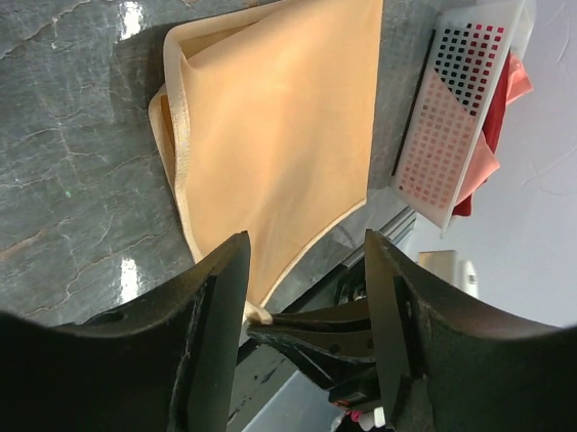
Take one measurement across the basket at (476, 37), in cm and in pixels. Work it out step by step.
Actual span: about 28.7 cm
Edges: (407, 202), (495, 4)
Apparent span = sqrt((495 - 407)^2 + (202 - 4)^2) = 217 px
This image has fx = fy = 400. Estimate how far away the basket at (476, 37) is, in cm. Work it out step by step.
Distance from the camera = focal length * actual span / apparent span = 400 * 28.7 / 217 = 52.9 cm
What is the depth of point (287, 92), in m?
0.29
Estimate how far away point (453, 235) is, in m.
0.89
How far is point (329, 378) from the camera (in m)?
0.31
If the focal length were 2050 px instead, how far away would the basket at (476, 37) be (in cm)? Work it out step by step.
Distance from the camera = focal length * actual span / apparent span = 2050 * 28.7 / 217 = 271.1 cm
